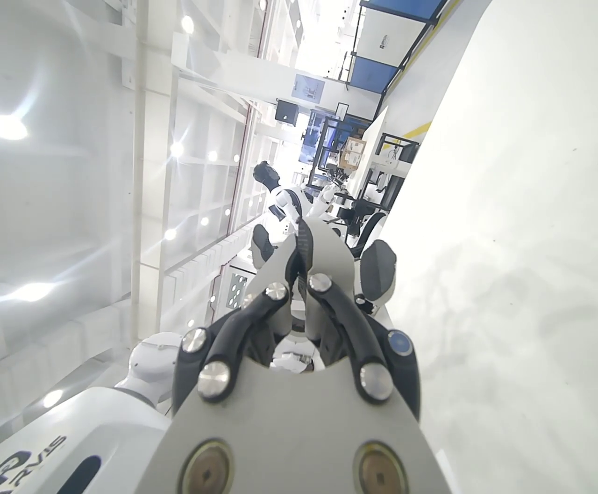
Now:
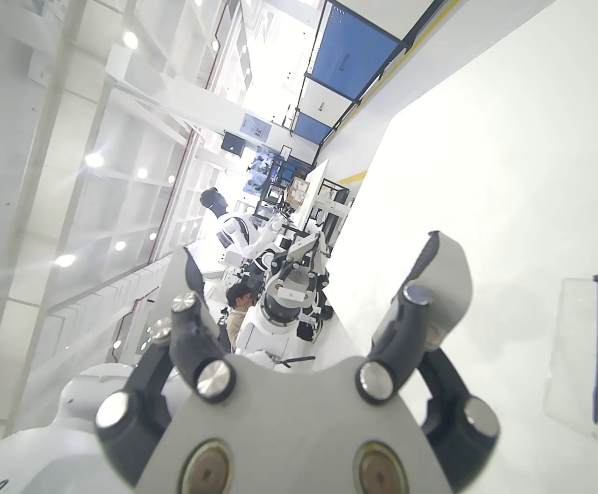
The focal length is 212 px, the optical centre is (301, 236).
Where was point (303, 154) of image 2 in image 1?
[362, 108]
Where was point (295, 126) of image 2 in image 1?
[352, 76]
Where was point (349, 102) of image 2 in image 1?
[422, 25]
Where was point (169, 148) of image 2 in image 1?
[231, 128]
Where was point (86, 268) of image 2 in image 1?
[183, 241]
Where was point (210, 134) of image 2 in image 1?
[265, 107]
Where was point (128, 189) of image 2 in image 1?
[204, 171]
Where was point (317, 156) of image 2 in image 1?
[379, 108]
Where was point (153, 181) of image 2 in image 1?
[223, 162]
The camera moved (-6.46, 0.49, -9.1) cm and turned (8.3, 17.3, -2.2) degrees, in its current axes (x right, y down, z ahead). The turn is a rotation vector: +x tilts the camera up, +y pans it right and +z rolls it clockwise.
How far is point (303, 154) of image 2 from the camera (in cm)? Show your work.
Same point in image 1: (362, 108)
Lens distortion: small
Corrected for the turn = (362, 108) rotated by (-8.3, -17.3, 2.2) degrees = (298, 152)
Parallax in x = 298 − 303 = -5 px, too small to triangulate
Estimated depth ≈ 486.4 cm
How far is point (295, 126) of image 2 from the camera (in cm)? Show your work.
Same point in image 1: (352, 76)
Lens distortion: small
Corrected for the turn = (352, 76) rotated by (-8.3, -17.3, 2.2) degrees = (290, 124)
Parallax in x = 290 − 295 = -5 px, too small to triangulate
Estimated depth ≈ 457.4 cm
